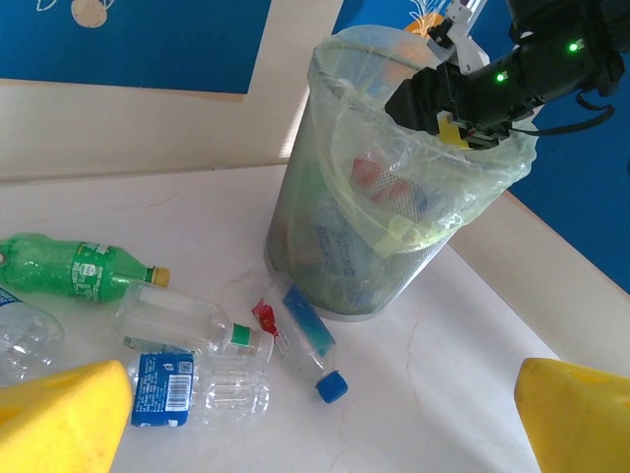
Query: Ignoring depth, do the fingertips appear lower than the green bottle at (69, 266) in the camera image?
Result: yes
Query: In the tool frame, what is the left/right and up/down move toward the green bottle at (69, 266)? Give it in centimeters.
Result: 25.0 centimeters to the left, 12.2 centimeters down
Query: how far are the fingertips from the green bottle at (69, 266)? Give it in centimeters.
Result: about 38.1 centimeters
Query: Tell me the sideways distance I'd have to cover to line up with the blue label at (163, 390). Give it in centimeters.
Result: 13.2 centimeters to the left
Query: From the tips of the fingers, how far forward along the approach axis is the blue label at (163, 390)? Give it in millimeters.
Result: about 168 millimeters
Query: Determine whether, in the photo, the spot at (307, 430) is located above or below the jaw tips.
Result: below
